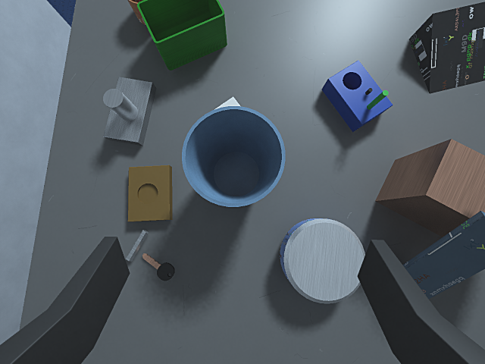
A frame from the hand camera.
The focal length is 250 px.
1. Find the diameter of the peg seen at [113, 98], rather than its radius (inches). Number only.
0.8
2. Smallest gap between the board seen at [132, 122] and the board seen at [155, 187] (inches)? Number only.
1.1
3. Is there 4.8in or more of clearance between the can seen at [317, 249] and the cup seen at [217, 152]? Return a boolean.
false
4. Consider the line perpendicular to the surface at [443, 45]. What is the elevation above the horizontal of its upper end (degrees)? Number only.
62
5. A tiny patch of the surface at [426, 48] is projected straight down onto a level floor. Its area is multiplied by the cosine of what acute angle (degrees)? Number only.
90
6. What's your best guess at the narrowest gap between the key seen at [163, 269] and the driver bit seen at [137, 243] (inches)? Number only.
0.3
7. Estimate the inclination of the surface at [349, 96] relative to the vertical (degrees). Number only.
90
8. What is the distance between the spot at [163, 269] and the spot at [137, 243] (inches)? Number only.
1.7
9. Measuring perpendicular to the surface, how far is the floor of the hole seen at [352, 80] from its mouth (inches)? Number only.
0.8
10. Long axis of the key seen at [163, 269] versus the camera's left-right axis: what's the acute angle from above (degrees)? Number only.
36
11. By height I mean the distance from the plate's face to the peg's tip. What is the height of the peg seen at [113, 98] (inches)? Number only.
1.4
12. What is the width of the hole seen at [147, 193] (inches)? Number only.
0.9
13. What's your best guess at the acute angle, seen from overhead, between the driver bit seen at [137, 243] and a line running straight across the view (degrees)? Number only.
61
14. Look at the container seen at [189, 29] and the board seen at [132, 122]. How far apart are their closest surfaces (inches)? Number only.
1.2
